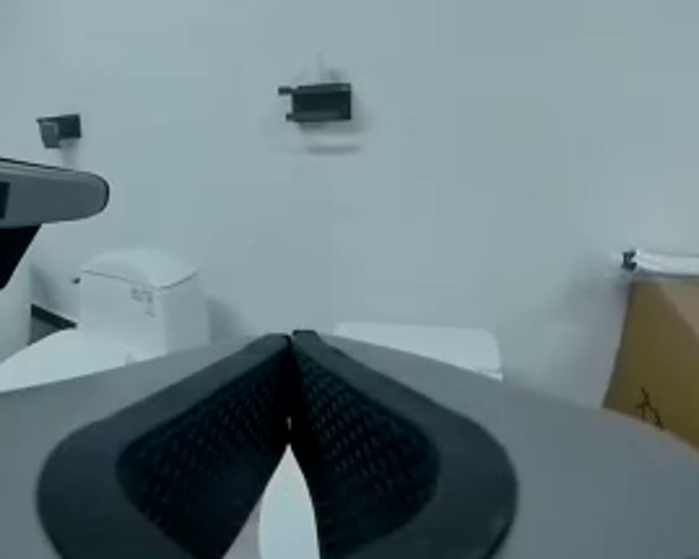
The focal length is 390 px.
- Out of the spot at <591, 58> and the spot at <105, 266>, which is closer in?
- the spot at <591, 58>
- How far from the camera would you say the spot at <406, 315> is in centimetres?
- 116 cm
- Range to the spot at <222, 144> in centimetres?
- 110 cm
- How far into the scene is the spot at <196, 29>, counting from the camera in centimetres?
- 95 cm
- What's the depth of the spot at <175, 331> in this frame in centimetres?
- 106 cm
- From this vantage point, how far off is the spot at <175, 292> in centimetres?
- 104 cm
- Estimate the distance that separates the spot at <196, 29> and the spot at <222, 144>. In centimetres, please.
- 37 cm
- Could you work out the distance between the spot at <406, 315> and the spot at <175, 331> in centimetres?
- 64 cm
